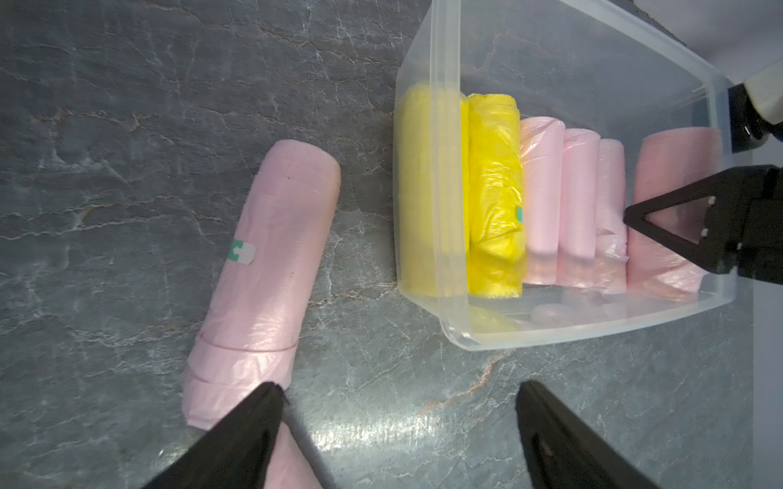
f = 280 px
Q1. When the pink roll at x=542, y=131 is dragged toward the photo's centre, which side of it trails, left or right?
A1. right

Q2. Moving the pink roll at x=542, y=131 the greatest distance sideways to touch a side border, which border, right or left, would it touch?
A2. left

Q3. If the yellow roll at x=496, y=255 were moved farther out on its current side of the gripper, which way would it go in the image, left or right?
A3. right

